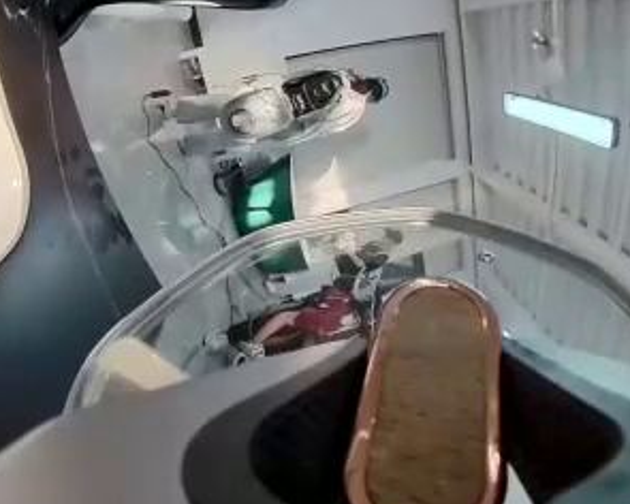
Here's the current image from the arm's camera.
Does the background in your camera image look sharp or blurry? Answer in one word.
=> Blurry
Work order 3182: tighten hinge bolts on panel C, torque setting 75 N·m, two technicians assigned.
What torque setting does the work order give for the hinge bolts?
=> The work order gives a torque setting of 75 N·m.
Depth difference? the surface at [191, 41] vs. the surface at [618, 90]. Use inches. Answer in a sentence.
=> The surface at [191, 41] is 53.7 inches farther back.
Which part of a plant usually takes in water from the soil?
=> The roots
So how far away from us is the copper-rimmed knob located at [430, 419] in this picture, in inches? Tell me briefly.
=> Roughly 3.4 inches.
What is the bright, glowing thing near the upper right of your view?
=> A light panel
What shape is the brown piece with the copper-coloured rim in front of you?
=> It is a long oblong with rounded corners.
